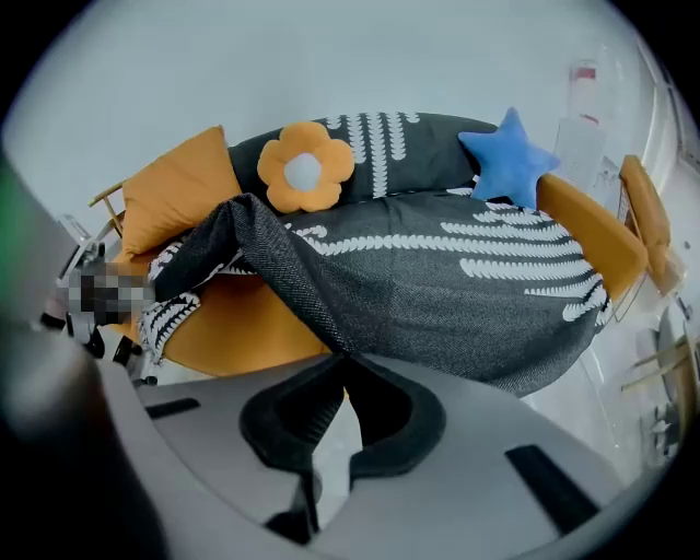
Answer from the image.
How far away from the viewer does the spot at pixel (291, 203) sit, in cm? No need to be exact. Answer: 46 centimeters
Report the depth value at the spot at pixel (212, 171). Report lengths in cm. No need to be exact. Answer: 37 centimeters
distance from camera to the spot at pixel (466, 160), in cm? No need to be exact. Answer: 41 centimeters
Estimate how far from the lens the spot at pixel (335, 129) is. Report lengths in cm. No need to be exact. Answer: 38 centimeters
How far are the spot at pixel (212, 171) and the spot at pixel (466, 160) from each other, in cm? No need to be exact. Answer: 82 centimeters
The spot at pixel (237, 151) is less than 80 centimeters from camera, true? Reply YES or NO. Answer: YES
